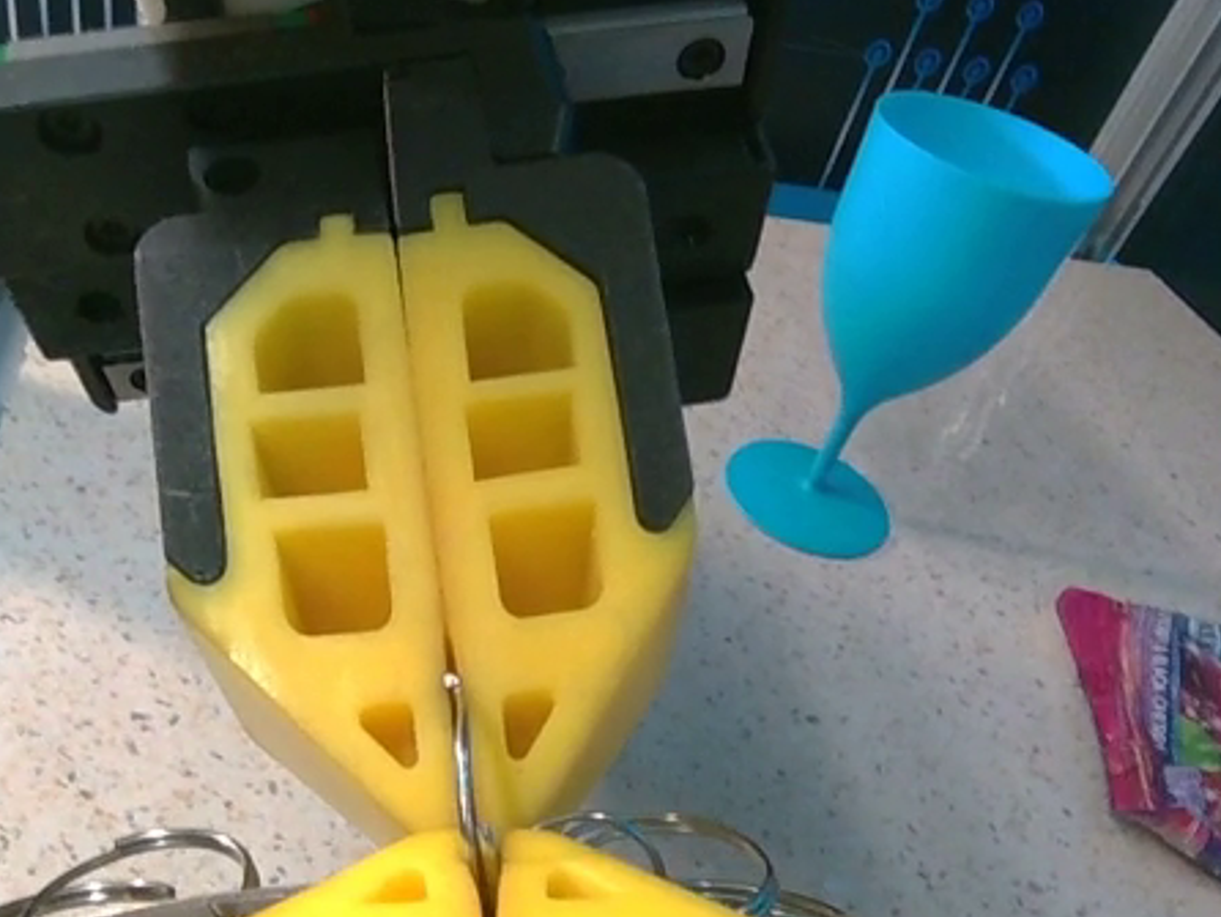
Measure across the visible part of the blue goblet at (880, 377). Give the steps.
Actual size ≈ 18.3 cm
Edge pixels: (796, 546), (1011, 115)
Size in the image = sqrt((1011 - 796)^2 + (546 - 115)^2) = 482 px
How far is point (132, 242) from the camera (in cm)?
13.1
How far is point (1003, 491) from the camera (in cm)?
50.7
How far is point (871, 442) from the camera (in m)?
0.52
